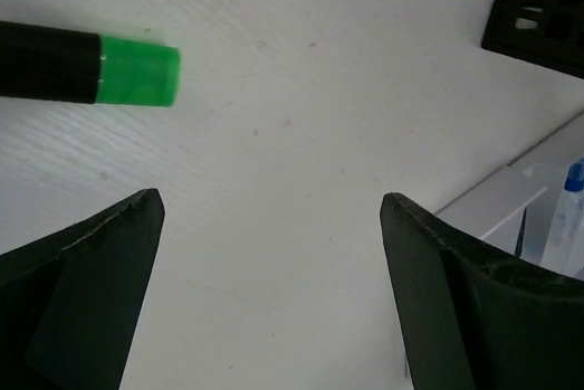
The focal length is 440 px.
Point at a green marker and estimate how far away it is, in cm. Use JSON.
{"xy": [59, 69], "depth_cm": 15.3}
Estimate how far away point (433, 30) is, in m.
0.272
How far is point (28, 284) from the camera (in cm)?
7.3
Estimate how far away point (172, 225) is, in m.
0.231
